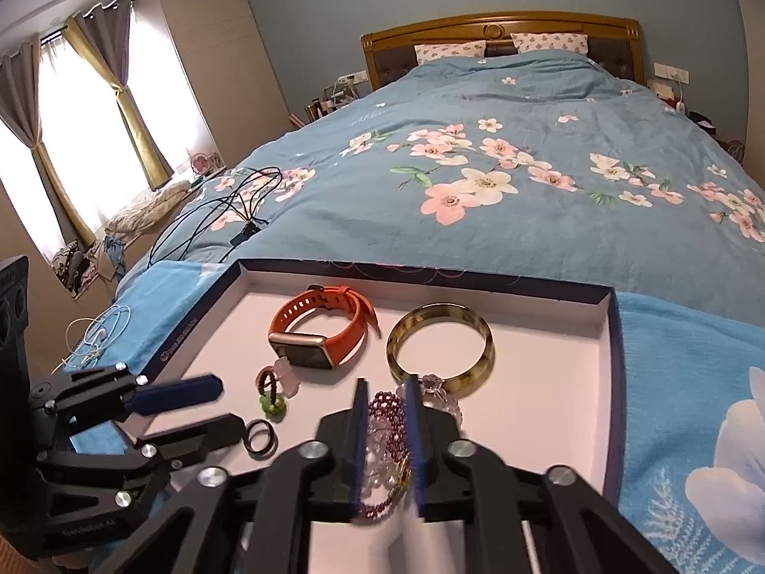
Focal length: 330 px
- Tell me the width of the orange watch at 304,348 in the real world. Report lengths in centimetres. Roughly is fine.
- I'd estimate 6 centimetres.
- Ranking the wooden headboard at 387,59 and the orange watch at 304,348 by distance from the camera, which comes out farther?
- I'd go with the wooden headboard.
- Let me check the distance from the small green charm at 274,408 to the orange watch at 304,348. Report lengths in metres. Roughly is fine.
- 0.04 metres
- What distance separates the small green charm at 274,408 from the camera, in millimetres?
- That's 182 millimetres.
